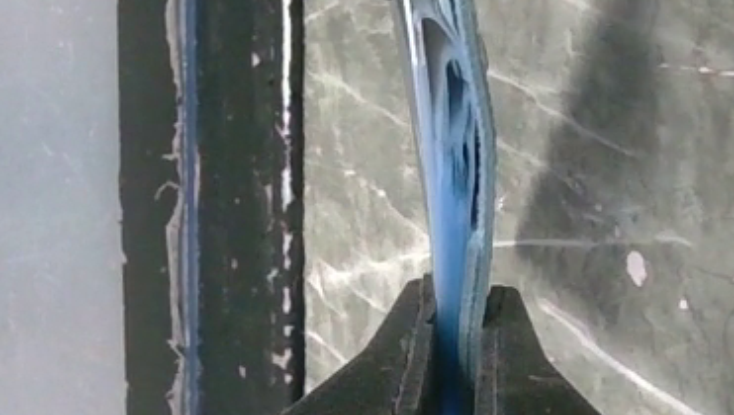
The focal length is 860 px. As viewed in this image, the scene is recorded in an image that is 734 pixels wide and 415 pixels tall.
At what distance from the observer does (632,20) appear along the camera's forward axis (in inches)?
8.13

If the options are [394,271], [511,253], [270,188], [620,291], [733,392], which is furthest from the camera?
[270,188]

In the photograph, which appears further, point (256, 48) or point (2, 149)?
point (2, 149)

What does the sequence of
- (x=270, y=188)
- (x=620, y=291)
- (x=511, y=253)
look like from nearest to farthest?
(x=620, y=291), (x=511, y=253), (x=270, y=188)

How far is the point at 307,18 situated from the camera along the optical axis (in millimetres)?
303

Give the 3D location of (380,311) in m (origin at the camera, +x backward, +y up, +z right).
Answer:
(-0.281, -0.034, 0.006)

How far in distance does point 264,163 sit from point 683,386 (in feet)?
0.58

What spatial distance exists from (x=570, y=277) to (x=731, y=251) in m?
0.05

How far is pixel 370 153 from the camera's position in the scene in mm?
282

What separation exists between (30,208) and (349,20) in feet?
0.85

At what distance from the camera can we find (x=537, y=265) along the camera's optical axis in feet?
0.76

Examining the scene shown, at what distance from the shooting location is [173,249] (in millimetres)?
364

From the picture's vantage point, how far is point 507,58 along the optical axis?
237 millimetres

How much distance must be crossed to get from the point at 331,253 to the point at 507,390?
0.678 ft

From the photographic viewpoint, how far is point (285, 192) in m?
0.32

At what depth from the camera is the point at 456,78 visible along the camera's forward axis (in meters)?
0.11

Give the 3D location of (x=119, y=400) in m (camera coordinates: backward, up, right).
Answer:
(-0.409, -0.087, -0.109)

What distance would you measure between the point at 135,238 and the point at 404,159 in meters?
0.17

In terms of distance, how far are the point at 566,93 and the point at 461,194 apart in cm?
12.0

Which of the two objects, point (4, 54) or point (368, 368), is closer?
point (368, 368)

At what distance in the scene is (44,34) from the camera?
0.45m

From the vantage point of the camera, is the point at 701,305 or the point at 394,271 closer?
the point at 701,305

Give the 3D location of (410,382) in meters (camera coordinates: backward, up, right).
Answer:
(-0.100, -0.020, 0.005)
